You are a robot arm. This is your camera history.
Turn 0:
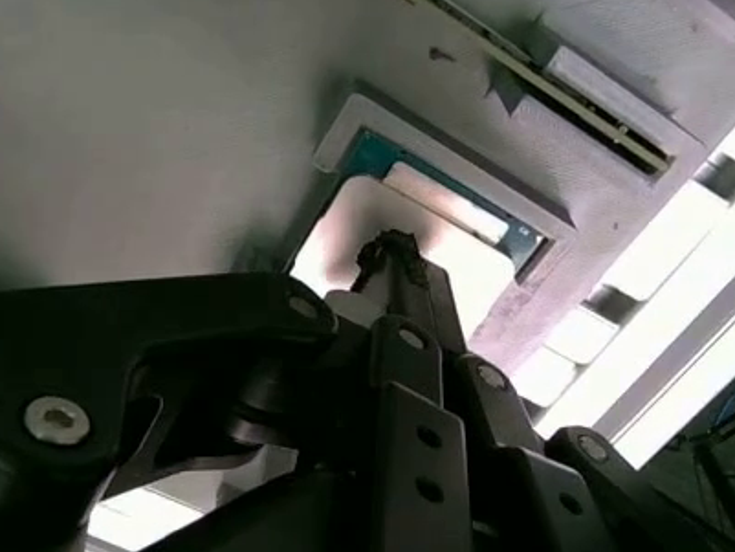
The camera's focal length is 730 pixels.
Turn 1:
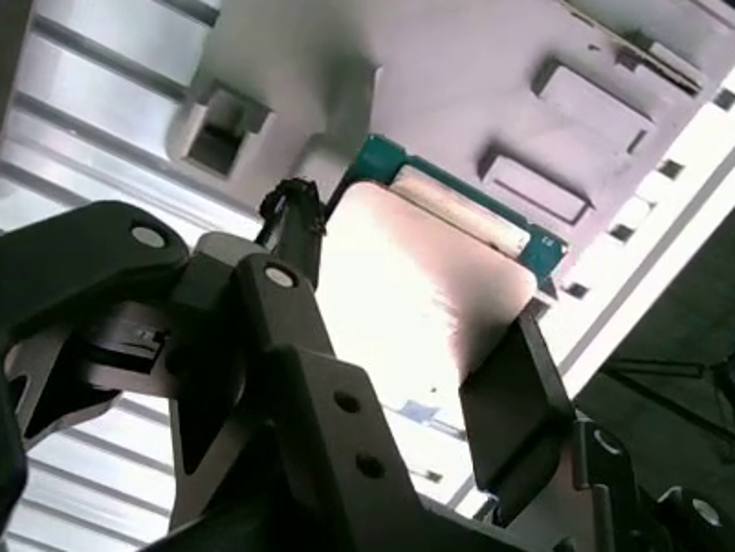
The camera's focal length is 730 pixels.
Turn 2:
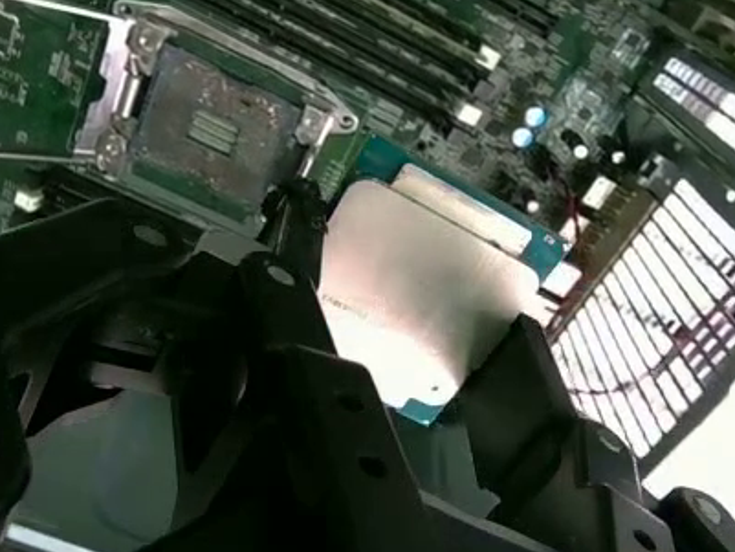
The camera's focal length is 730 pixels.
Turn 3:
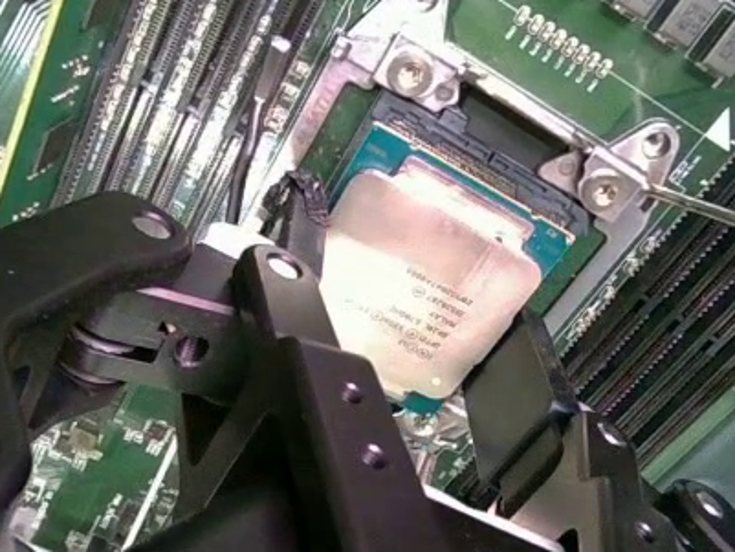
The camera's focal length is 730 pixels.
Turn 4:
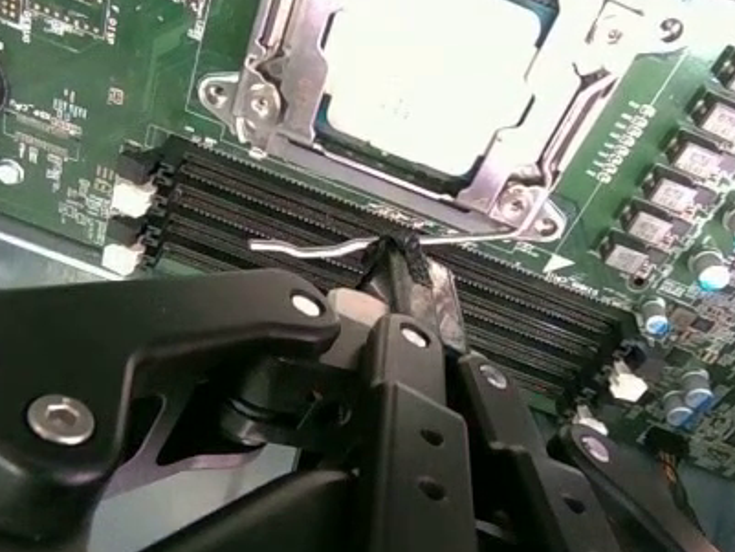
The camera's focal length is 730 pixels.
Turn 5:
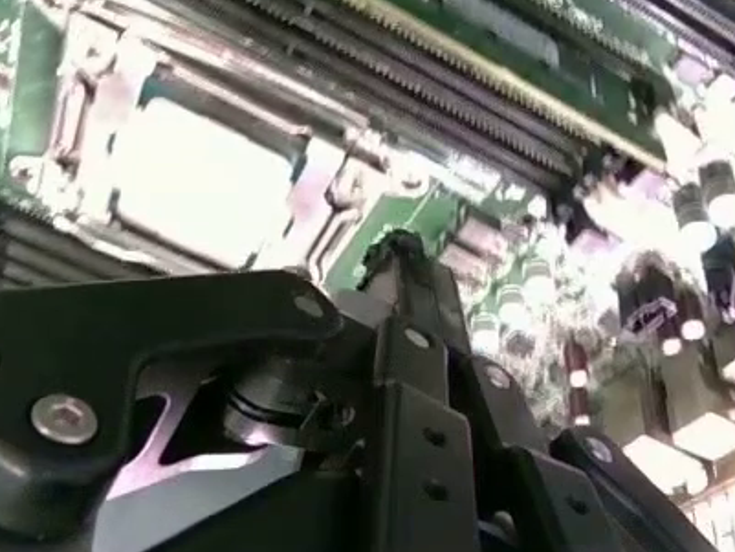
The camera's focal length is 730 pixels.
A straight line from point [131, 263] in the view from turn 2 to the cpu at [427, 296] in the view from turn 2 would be 2.6 inches long.
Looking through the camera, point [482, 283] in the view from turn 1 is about 5.7 inches away.
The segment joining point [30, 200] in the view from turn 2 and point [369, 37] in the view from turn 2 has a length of 6.1 inches.
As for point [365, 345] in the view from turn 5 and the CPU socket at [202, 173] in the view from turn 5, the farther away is the CPU socket at [202, 173] in the view from turn 5.
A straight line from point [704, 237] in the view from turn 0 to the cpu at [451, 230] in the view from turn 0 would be 2.7 inches long.
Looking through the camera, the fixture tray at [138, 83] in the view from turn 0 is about 6.2 inches away.
